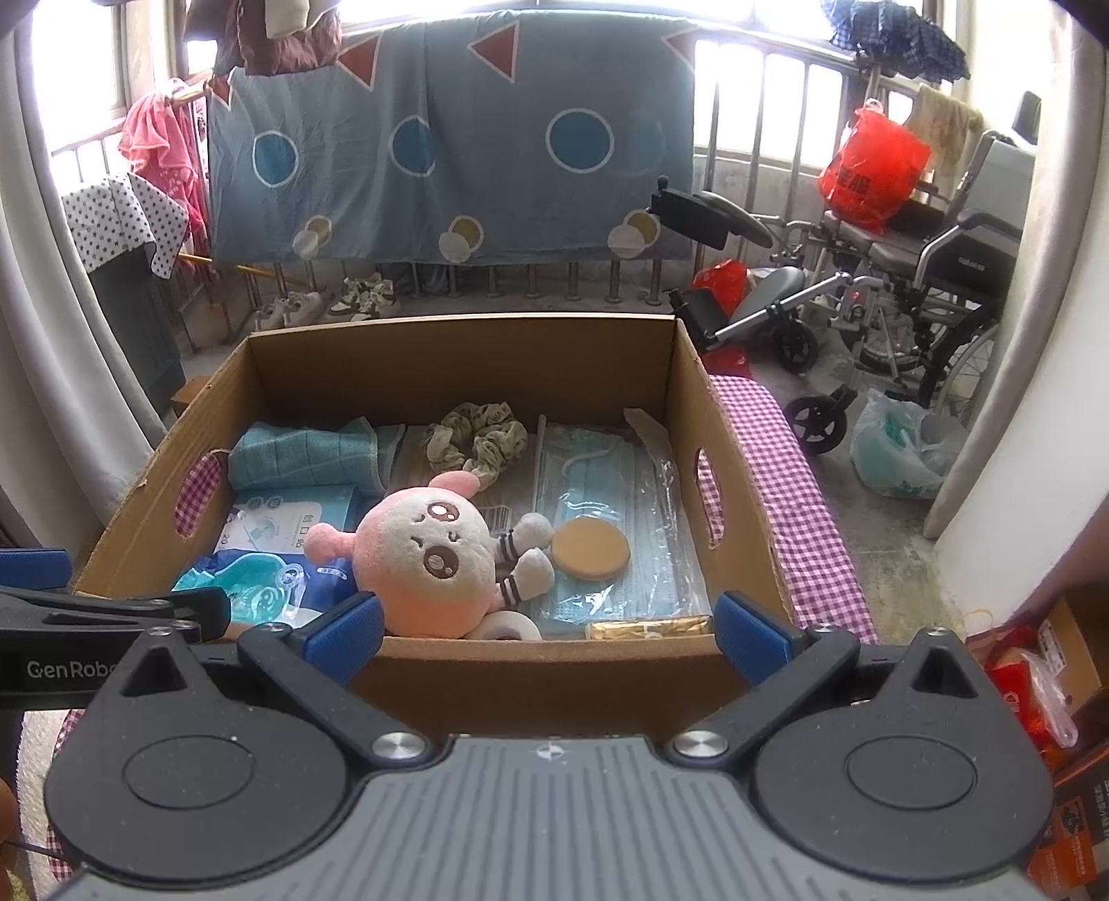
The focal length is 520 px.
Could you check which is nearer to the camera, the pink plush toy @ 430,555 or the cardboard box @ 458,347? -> pink plush toy
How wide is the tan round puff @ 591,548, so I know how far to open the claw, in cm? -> 5.3
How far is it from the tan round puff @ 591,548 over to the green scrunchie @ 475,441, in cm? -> 11.6
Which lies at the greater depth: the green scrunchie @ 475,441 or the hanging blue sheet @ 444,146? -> hanging blue sheet
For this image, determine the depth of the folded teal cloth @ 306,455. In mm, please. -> 364
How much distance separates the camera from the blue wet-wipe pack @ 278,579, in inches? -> 11.4
